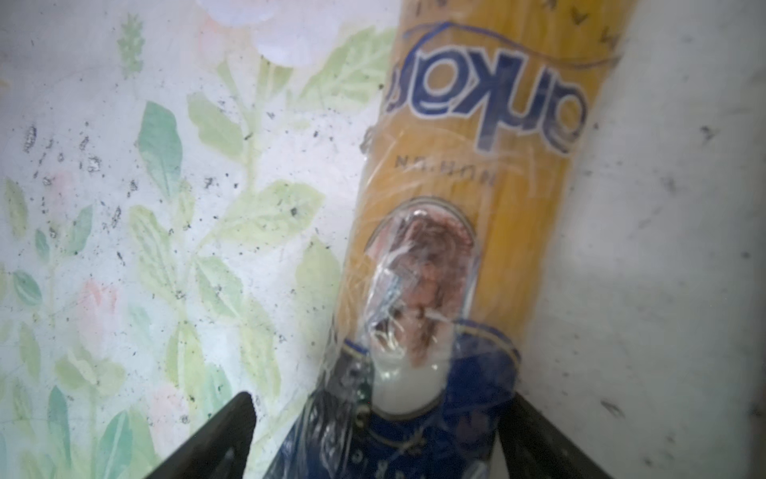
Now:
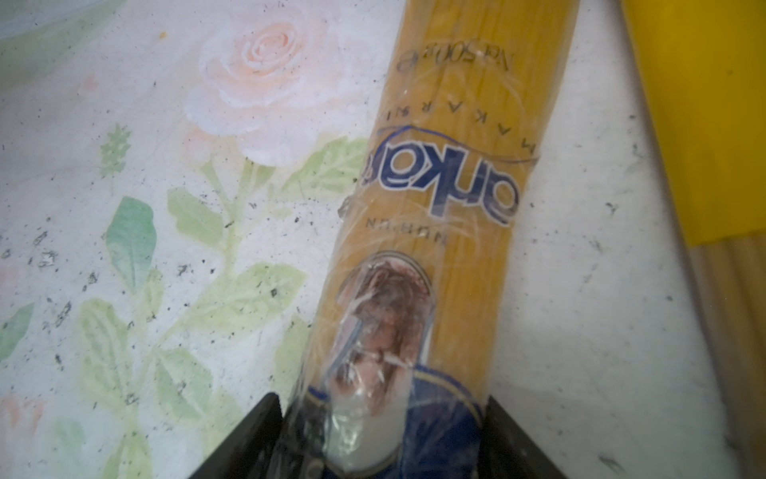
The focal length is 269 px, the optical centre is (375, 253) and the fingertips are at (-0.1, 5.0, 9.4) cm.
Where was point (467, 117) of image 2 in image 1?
[528, 2]
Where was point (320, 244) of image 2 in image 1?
[340, 163]
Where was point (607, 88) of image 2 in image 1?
out of view
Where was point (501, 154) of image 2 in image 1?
[571, 56]
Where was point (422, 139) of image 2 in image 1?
[466, 43]
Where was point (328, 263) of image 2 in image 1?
[351, 198]
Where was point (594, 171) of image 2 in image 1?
[699, 79]
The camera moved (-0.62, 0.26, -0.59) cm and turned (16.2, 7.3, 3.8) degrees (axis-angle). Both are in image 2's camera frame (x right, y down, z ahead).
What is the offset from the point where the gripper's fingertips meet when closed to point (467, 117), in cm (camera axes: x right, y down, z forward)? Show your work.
In image 1: (528, 2)
Lens distortion: small, but non-square pixels can throw off triangulation
Estimated depth ≈ 8.8 cm
Right of the camera ≈ 3.0 cm
Down from the camera ≈ -4.2 cm
Offset = (right, down, depth) - fingertips = (3.0, -4.2, 8.8) - (-0.1, 5.0, 9.4) = (3.1, -9.2, -0.6) cm
Between the fingers? no
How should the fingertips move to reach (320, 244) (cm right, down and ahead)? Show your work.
In image 1: (340, 163)
Lens distortion: small
Without the rotation = (340, 163) rotated by (-16.2, -7.3, -3.8) degrees = (304, 245)
Parallax in x = 304 - 320 = -16 px
Pixels from centre = 304 - 375 = -71 px
Depth = (focal length * move right - pixels from centre * move ahead) / parallax = (269 * (-0.62) - (-71) * (-0.59)) / (-16) = (-166.78 - 41.89) / (-16) = -208.67 / (-16) = 13.0 cm
Right of the camera = (x - centre x) * depth / focal length = (320 - 375) * 13.0 / 269 = -2.7 cm
Down from the camera = (y - centre y) * depth / focal length = (244 - 253) * 13.0 / 269 = -0.4 cm
Offset = (right, down, depth) - fingertips = (-2.7, -0.4, 13.0) - (-0.1, 5.0, 9.4) = (-2.6, -5.4, 3.6) cm
Between the fingers? no
